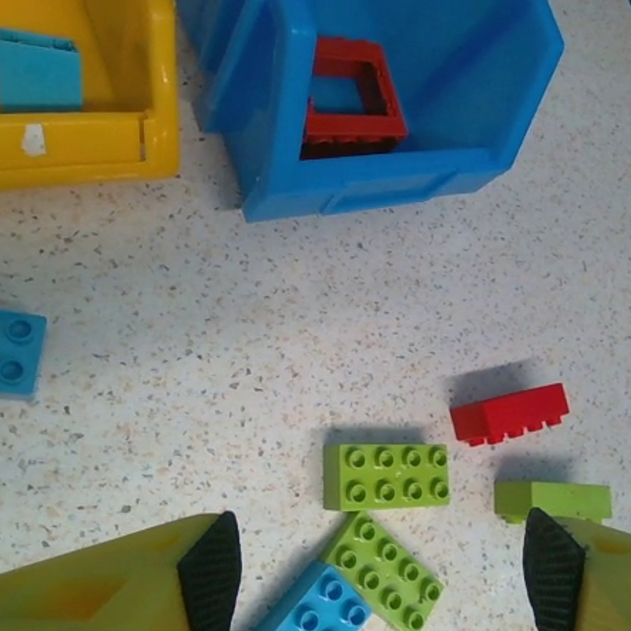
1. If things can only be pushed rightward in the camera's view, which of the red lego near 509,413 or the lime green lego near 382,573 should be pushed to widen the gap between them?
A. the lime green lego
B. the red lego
B
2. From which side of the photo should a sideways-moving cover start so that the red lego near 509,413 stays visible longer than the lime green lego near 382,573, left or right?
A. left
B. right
A
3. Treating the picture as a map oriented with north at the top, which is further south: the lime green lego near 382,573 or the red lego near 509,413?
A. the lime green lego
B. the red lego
A
